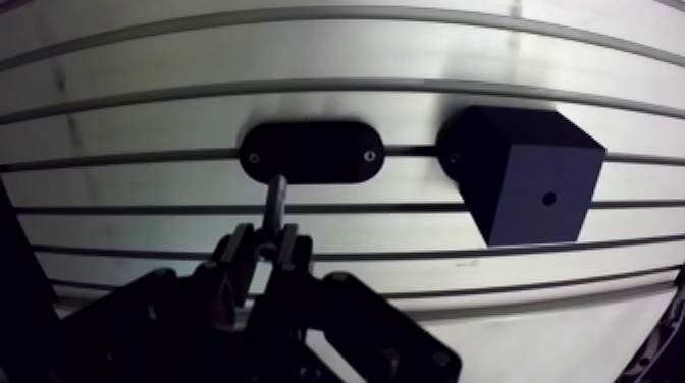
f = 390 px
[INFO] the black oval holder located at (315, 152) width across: 4.4 cm.
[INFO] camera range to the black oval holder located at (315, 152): 26.6 cm.
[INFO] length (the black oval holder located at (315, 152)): 10.2 cm.
